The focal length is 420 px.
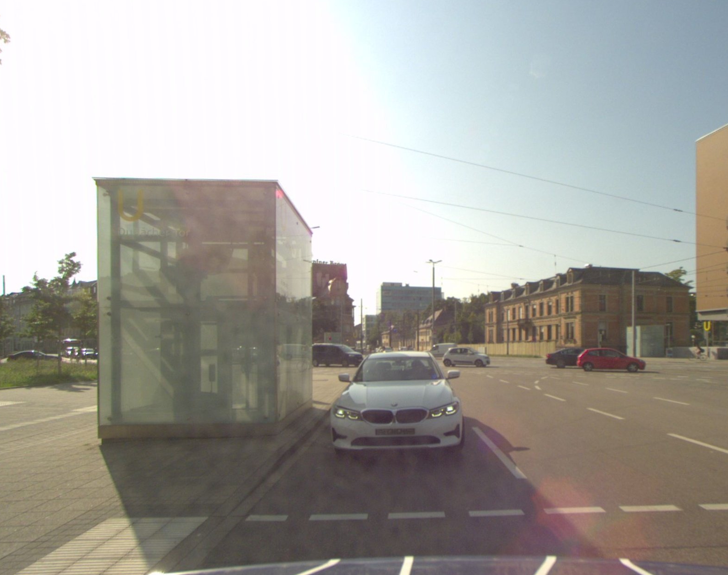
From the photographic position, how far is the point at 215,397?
679 centimetres

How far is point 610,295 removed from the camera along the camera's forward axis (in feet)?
200

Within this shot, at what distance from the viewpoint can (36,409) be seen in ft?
37.7

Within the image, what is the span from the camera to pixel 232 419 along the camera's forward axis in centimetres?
674

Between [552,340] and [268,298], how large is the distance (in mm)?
70534

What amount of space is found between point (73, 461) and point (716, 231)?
89.5 metres

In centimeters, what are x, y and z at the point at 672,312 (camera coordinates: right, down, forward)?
(4885, 392, 6163)

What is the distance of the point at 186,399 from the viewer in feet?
22.4

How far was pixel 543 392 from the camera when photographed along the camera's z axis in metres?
13.4

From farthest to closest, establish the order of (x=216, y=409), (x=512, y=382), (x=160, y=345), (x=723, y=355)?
(x=723, y=355) → (x=512, y=382) → (x=160, y=345) → (x=216, y=409)

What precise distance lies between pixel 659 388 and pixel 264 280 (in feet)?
50.6

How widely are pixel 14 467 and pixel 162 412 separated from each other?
6.61 feet

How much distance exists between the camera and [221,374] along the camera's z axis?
6.86 metres

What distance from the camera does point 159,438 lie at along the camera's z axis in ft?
22.1

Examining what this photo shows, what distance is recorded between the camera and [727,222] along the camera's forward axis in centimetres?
6569

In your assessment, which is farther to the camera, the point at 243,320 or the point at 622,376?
the point at 622,376

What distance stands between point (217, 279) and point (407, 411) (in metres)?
3.68

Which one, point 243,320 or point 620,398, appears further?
point 620,398

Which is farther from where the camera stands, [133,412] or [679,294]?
[679,294]

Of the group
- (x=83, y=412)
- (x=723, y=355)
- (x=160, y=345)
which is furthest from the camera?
(x=723, y=355)

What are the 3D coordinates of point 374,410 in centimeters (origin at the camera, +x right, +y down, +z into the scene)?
(15, 166, 547)

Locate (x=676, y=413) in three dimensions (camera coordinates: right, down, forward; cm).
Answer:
(737, 294, 886)

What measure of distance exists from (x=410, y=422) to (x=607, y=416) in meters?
5.57
